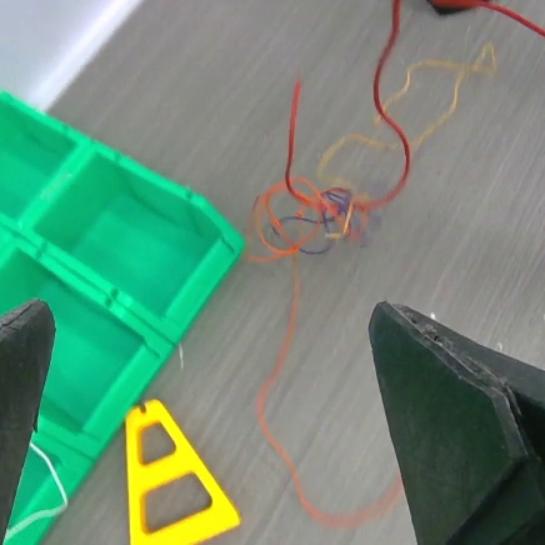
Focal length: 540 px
[request] How much left-right adjustment before the fingers are lined up with the green compartment tray at pixel (44, 220)?
A. right by 177 millimeters
B. left by 177 millimeters
[reply] B.
[request] Depth estimate for the green compartment tray at pixel (44, 220), please.
A. 347 millimeters
B. 526 millimeters
[reply] B.
